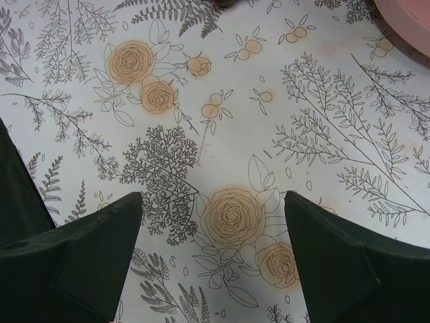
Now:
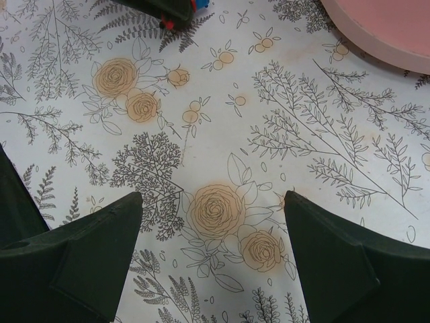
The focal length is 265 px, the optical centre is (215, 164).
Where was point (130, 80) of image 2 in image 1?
[145, 66]
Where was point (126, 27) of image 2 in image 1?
[144, 6]
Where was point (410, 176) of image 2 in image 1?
out of view
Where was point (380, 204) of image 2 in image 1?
[417, 223]
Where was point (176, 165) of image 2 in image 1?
[192, 164]
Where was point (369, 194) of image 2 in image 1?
[405, 212]
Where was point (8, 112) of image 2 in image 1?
[14, 94]
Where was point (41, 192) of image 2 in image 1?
[46, 183]
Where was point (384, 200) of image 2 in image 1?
[422, 219]
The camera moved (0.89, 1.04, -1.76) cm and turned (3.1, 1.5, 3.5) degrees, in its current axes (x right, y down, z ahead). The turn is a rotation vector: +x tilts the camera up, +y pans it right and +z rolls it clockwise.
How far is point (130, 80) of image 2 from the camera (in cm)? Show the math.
In image 1: (145, 66)
Lens distortion: small
Without the rotation = (145, 66) rotated by (-3.1, -1.5, -3.5) degrees = (133, 86)
Disparity in y = 86 - 80 = 6 px, too small to triangulate
Estimated depth ≈ 22.8 cm
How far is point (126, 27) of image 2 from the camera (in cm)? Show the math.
In image 1: (144, 6)
Lens distortion: small
Without the rotation = (144, 6) rotated by (-3.1, -1.5, -3.5) degrees = (130, 28)
Disparity in x = 130 - 126 = 4 px, too small to triangulate
Estimated depth ≈ 24.5 cm
